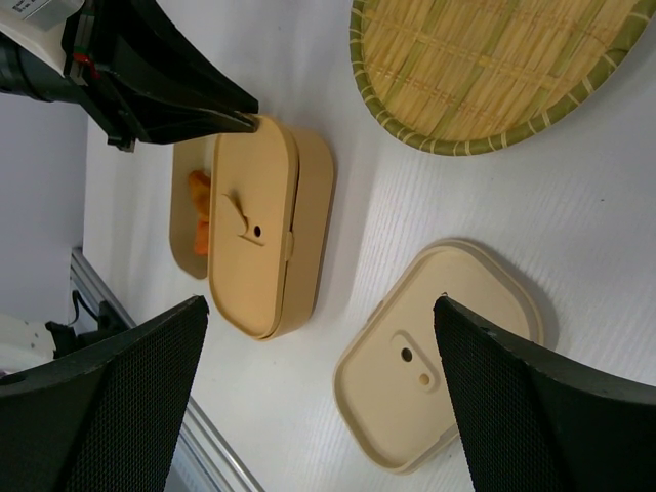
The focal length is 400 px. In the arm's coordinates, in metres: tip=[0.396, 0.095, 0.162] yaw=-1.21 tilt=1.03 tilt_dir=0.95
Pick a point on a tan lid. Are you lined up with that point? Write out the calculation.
Tan lid: pixel (393, 399)
Where the gripper would land if it went straight down: (469, 269)
Gap right in the image ≈ -0.057 m
Gap up in the image ≈ -0.105 m
Image right, in the arm's axes = (cos(yaw), sin(yaw)) = (cos(-1.21), sin(-1.21)) = (0.353, -0.936)
Image up, in the arm's axes = (-sin(yaw), cos(yaw)) = (0.936, 0.353)
Move = gap right · image right + gap up · image up = -0.057 · (0.353, -0.936) + (-0.105) · (0.936, 0.353) = (-0.118, 0.016) m
Goal = tip + move = (0.396, 0.095) + (-0.118, 0.016) = (0.278, 0.111) m
Length of the move = √((-0.118)² + 0.016²) = 0.119 m
Lined up (within 0.02 m)? 0.119 ≥ 0.02, so no
